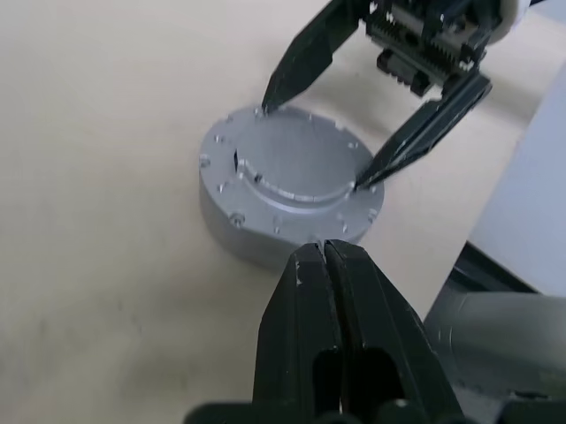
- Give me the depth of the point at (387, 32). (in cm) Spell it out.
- Seventeen centimetres.
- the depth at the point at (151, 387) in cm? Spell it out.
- Thirteen centimetres.
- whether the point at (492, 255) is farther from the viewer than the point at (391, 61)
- Yes.
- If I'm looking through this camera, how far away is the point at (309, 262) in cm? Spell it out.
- Eight centimetres.
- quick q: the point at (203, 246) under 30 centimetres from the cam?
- Yes.
